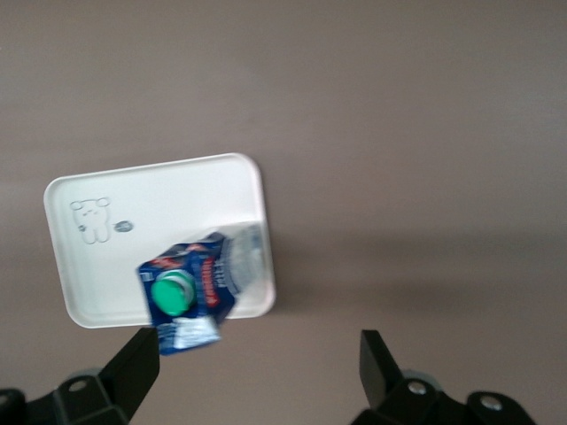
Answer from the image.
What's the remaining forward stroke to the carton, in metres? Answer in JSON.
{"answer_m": 0.126}
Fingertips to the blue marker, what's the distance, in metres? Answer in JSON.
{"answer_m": null}
